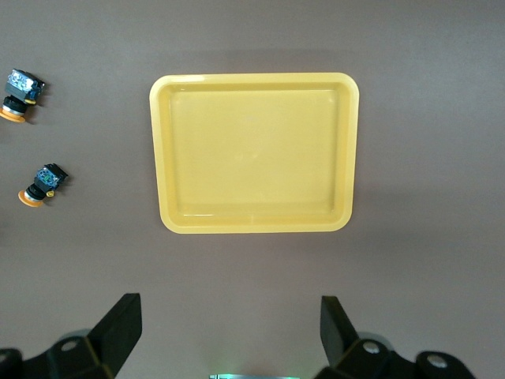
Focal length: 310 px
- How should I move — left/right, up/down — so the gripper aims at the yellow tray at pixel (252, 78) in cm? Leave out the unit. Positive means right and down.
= (+1.2, -19.9)
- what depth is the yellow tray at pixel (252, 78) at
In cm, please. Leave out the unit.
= 48.3
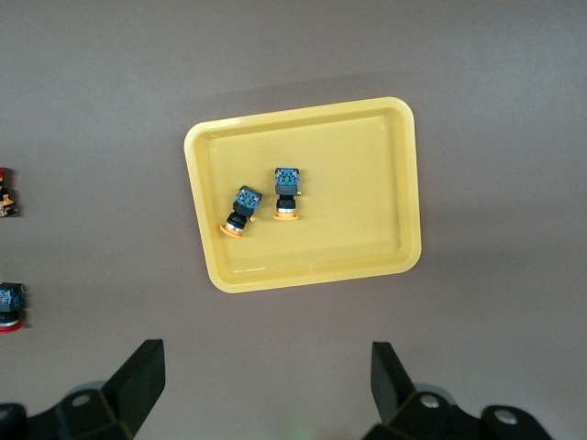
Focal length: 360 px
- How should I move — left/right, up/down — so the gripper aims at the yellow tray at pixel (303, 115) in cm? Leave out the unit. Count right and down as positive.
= (+2.5, -17.1)
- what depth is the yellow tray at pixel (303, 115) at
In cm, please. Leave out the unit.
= 51.0
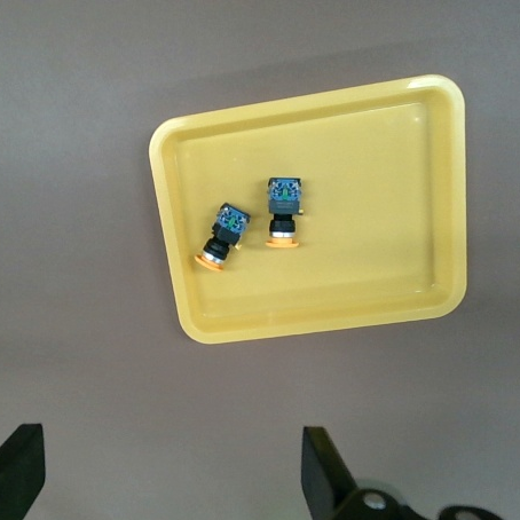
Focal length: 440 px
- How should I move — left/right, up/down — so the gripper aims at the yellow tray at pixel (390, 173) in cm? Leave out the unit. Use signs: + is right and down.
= (+22.1, -13.7)
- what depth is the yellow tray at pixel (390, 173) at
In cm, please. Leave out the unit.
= 50.1
